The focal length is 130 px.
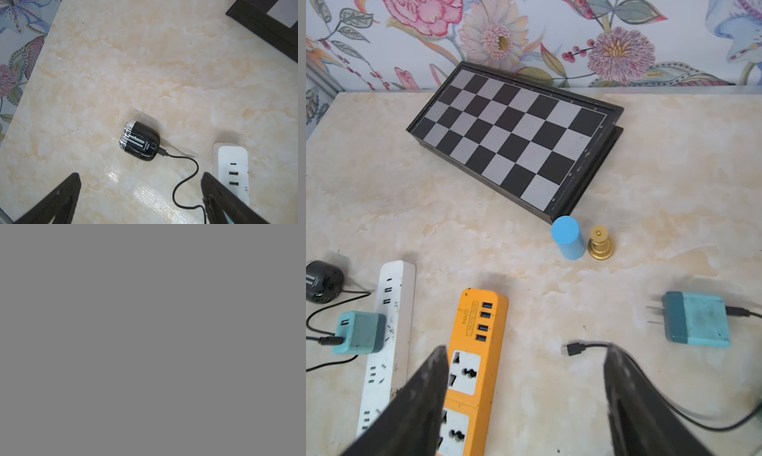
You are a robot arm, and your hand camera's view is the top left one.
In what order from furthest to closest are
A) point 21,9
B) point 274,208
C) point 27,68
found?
1. point 27,68
2. point 21,9
3. point 274,208

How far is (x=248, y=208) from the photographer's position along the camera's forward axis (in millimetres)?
66

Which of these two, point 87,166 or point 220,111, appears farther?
point 87,166

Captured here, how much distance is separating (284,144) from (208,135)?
0.357 feet

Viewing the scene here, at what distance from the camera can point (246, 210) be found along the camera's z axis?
66mm

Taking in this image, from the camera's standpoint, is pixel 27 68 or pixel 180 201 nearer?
pixel 180 201

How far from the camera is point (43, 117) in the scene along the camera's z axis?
0.287 meters

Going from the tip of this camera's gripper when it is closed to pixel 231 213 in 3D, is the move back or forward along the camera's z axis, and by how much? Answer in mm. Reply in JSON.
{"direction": "back", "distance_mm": 27}

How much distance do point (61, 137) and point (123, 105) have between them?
0.163 metres

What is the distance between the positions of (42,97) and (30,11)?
0.680 feet

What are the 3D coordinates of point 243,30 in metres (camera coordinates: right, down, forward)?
(0.163, -0.132, 0.227)

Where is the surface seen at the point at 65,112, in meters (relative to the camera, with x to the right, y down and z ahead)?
(-0.196, 0.000, 0.278)

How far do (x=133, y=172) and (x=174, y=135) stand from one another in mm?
105

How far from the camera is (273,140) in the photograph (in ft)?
0.703

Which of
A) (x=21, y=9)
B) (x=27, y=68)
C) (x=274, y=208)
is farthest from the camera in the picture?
(x=27, y=68)

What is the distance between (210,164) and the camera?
226 millimetres

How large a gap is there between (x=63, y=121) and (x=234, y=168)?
340 mm

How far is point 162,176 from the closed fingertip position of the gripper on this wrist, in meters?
0.159

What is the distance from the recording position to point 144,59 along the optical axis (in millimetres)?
253

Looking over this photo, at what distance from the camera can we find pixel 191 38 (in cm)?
24.0

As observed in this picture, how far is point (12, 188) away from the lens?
0.293m

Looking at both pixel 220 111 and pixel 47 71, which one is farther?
pixel 47 71

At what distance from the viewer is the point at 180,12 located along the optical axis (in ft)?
0.805

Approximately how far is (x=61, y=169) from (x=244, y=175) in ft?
1.144

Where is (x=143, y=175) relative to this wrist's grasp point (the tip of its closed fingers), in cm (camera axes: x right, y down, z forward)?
(-0.5, 6.5, 14.8)

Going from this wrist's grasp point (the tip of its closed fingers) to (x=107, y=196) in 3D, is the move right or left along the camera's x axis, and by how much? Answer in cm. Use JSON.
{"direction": "left", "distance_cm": 7.9}

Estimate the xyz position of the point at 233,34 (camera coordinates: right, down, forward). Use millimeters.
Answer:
(149, -129, 229)
